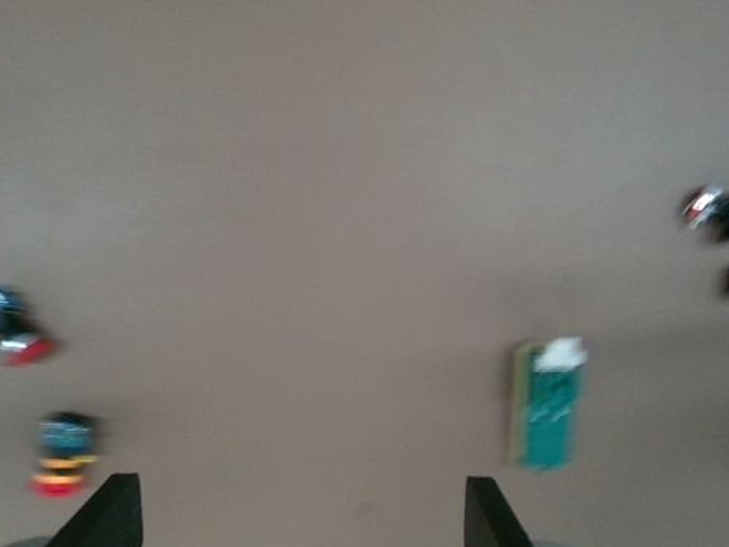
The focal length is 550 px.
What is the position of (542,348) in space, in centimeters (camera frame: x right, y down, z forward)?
(17.4, 7.5, 54.7)

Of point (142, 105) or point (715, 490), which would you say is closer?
point (142, 105)

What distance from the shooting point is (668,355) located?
59.2 cm

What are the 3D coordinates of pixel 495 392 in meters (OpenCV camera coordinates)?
(0.135, 0.124, 0.572)

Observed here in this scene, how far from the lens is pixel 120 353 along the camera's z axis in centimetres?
52.4

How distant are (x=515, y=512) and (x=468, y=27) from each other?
19.55 inches

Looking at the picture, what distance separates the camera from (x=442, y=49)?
0.543m

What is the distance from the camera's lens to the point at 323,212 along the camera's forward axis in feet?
1.768

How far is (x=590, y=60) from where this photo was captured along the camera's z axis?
561 mm

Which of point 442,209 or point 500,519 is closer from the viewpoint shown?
point 500,519

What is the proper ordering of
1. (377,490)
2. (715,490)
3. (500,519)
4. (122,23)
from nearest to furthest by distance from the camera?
(500,519) → (122,23) → (377,490) → (715,490)

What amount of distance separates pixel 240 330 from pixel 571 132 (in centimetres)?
38.3

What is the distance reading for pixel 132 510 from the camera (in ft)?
0.474

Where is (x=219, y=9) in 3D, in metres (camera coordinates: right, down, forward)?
(-0.135, -0.246, 0.516)

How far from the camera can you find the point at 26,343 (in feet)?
1.638

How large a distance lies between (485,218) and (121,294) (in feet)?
1.198

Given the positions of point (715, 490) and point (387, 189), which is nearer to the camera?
point (387, 189)

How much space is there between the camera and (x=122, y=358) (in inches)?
20.67

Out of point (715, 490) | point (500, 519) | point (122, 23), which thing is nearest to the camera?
point (500, 519)

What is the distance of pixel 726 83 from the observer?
580 millimetres

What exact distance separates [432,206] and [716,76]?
0.317 meters

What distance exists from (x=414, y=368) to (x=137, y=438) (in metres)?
0.287

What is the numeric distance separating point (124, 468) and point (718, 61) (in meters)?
0.723
